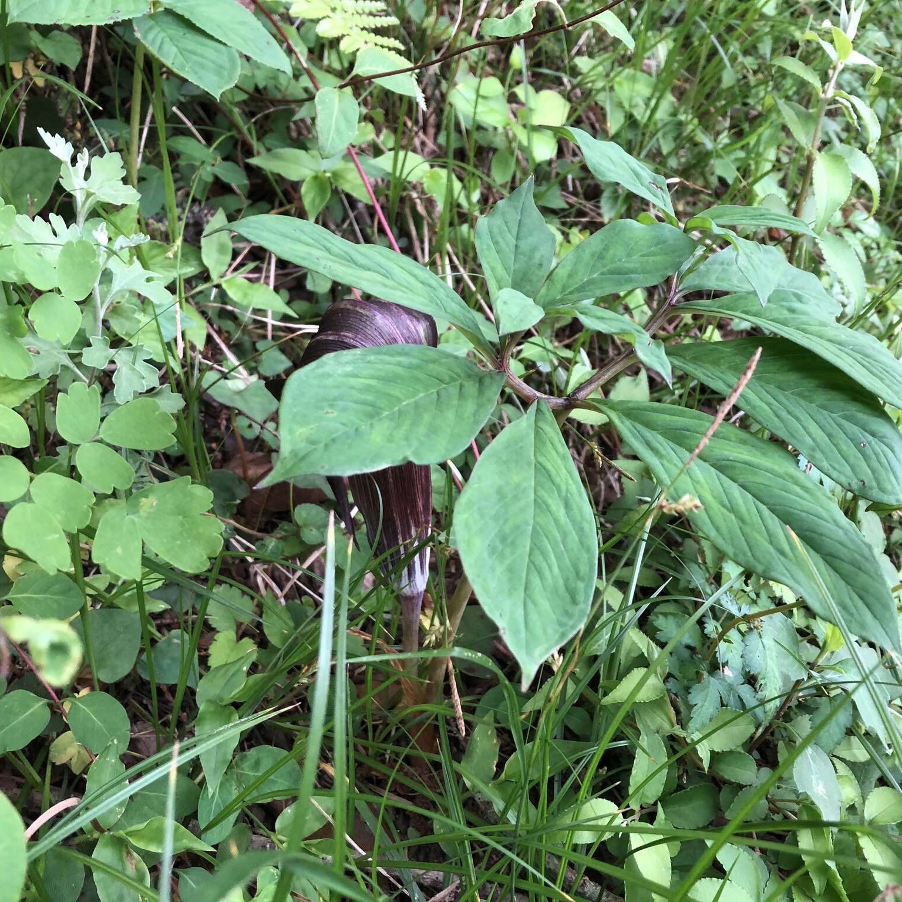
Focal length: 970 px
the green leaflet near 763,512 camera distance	33.7cm
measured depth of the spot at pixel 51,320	38.4cm
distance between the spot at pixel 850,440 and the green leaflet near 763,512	5.4cm
